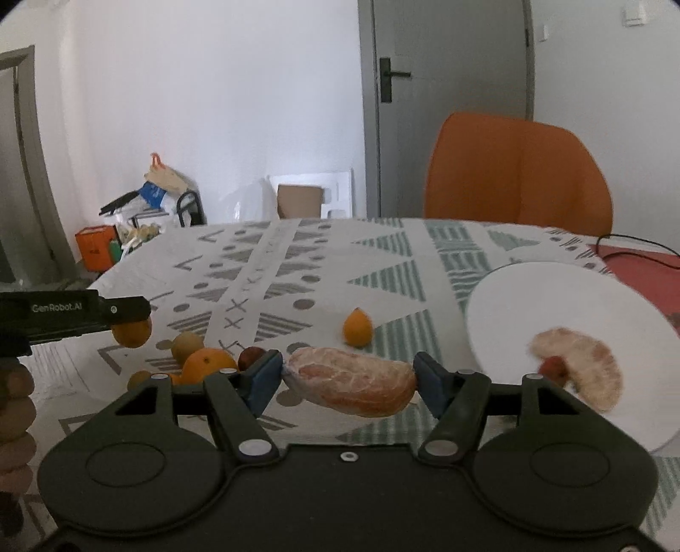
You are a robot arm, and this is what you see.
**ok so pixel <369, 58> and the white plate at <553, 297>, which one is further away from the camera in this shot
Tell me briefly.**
I'd go with pixel <369, 58>.

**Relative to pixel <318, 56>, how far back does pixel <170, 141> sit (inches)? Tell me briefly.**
About 11 inches.

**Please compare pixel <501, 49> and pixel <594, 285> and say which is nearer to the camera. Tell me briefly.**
pixel <594, 285>

